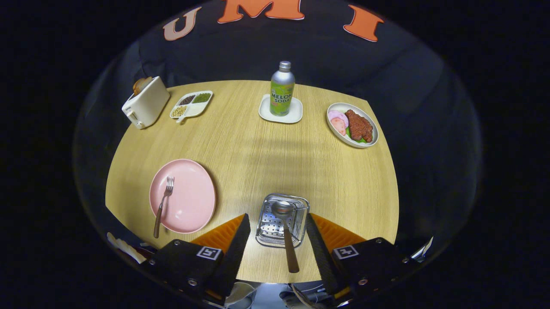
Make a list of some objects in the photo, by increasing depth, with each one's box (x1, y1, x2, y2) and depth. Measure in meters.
- metal wire basket: [255, 194, 310, 248]; 0.243 m
- pink plate: [150, 159, 215, 233]; 0.271 m
- fork with brown handle: [153, 176, 174, 238]; 0.278 m
- green soda bottle: [270, 61, 295, 116]; 0.280 m
- brown fried meat: [345, 109, 373, 142]; 0.380 m
- white divided tray: [169, 91, 213, 123]; 0.398 m
- white square plate: [259, 94, 302, 123]; 0.418 m

